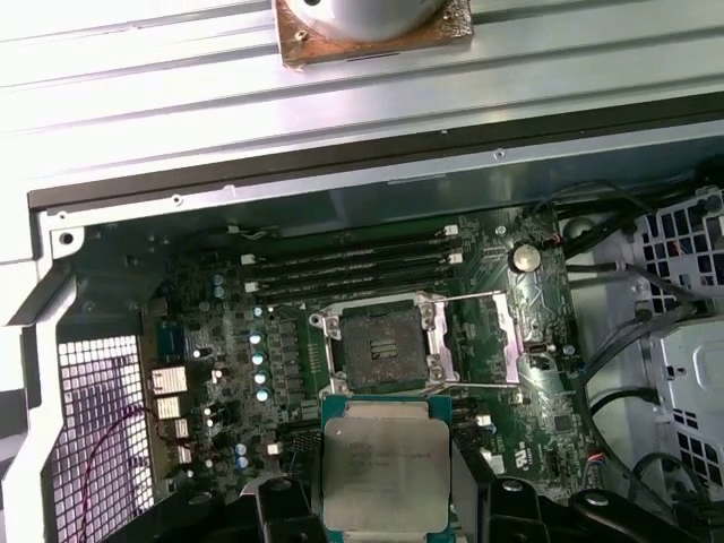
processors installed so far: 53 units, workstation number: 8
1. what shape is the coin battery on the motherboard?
round, like a disc
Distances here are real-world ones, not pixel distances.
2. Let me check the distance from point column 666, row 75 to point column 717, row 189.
Roughly 14.7 centimeters in a straight line.
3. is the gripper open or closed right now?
it's closed around the sides of a processor chip.
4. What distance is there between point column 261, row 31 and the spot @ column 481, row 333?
I get 29.9 centimeters.
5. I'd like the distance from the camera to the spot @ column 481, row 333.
Somewhere near 33.0 centimeters.
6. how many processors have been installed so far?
53 units have been installed so far.
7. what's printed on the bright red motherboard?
the motherboard is green, not red
